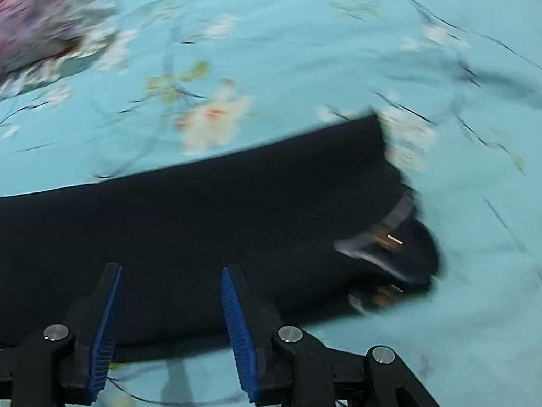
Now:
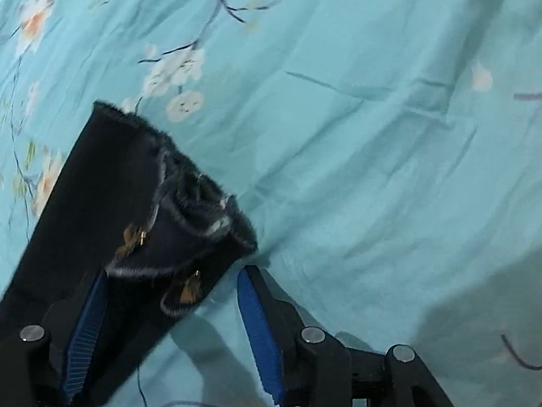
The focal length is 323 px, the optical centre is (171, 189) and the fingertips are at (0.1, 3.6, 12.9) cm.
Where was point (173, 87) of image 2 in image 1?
[404, 139]
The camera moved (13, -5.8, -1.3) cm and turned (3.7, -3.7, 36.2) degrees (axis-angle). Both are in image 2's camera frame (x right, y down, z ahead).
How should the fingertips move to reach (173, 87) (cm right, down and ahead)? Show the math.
Match in image 1: (404, 139)
Lens distortion: too large to triangulate
Depth ≈ 19.6 cm
Right of the camera ≈ 0.1 cm
Down from the camera ≈ -6.4 cm
Offset = (right, down, depth) − fingertips = (0.1, -6.4, 19.6) − (0.1, 3.6, 12.9) = (0.0, -10.0, 6.7) cm
Is that point where the fingertips would close? no
